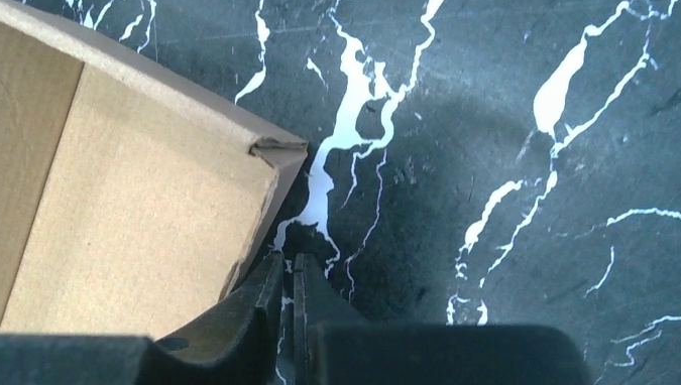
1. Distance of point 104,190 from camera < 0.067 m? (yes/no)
No.
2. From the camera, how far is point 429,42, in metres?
It's 0.137 m away.
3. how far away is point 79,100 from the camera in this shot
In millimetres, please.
156 mm or so.
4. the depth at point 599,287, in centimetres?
Close to 13.8 cm.
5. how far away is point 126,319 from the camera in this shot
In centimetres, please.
The depth is 16.5 cm.
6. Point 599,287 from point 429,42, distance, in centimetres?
Approximately 9.1 cm.
